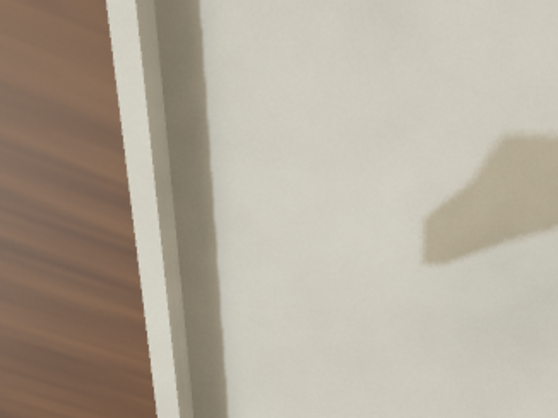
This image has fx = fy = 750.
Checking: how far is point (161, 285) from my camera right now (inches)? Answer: roughly 8.1 in
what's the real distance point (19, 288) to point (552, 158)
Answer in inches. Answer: roughly 6.2 in
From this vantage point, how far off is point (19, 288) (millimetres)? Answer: roughly 233 mm
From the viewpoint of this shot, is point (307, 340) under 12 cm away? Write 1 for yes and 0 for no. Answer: 0
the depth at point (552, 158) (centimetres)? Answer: roughly 19.6 cm
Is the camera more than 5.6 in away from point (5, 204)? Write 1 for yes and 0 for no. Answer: 1
